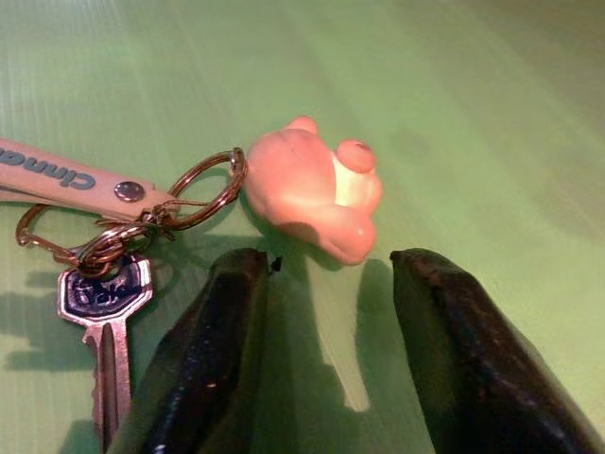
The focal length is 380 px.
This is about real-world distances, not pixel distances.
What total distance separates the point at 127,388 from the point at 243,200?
0.06 meters

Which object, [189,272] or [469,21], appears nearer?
[189,272]

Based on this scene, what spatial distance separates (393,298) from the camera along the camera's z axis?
0.11 metres

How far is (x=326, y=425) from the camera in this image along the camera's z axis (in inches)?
3.57

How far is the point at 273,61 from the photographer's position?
0.16 metres

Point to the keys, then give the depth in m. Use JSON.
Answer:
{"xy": [99, 274], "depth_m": 0.097}

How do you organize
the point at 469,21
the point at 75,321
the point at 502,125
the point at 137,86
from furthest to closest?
the point at 469,21 → the point at 502,125 → the point at 137,86 → the point at 75,321

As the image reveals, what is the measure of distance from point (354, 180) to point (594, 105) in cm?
16.6

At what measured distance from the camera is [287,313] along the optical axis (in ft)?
0.34

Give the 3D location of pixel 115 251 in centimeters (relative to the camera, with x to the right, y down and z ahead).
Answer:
(-4.8, 0.7, 9.9)

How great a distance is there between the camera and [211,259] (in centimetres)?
11.0

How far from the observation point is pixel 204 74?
0.15 meters

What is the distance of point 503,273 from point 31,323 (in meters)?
0.14

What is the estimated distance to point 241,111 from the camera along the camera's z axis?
14.2 cm

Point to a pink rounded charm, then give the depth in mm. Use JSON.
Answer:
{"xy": [312, 189], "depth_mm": 106}

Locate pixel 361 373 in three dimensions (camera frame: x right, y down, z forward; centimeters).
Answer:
(1.5, 3.9, 9.8)

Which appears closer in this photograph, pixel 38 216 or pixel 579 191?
pixel 38 216

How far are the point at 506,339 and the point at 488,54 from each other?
19.0 centimetres

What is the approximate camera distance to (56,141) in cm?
11.8
